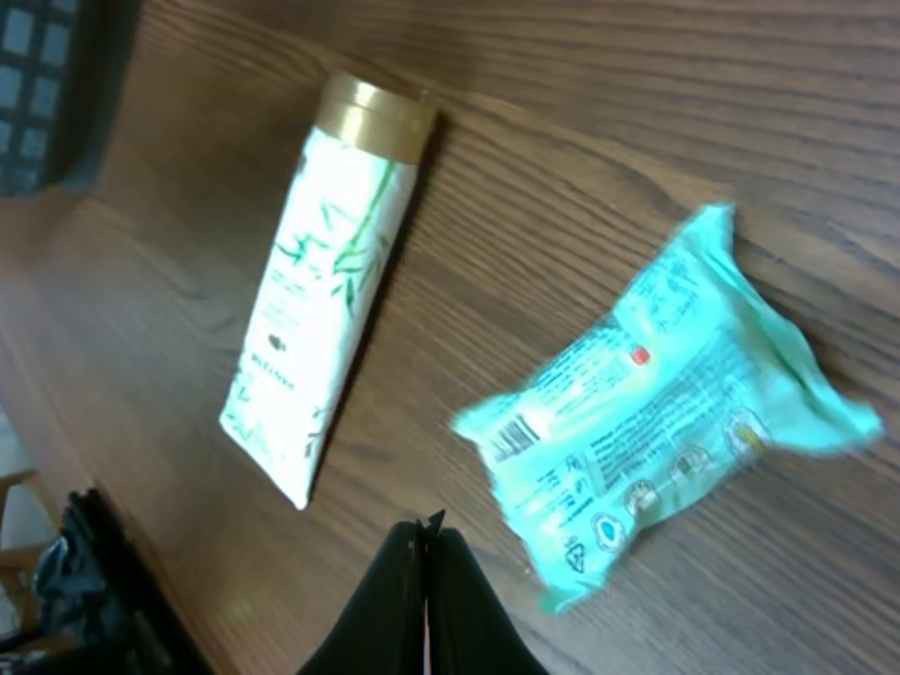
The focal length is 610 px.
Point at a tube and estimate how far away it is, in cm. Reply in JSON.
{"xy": [362, 152], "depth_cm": 24.4}
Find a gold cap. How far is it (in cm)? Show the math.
Location: (379, 120)
Opposite edges: (320, 104), (427, 131)
Size in pixels = sqrt((427 - 320)^2 + (131 - 104)^2) = 110 px
True size: about 4.5 cm
Distance = focal length * true size / size in pixels = 610 * 4.5 / 110 = 25.0 cm
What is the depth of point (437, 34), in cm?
27.4
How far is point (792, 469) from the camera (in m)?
0.19
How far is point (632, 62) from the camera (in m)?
0.22
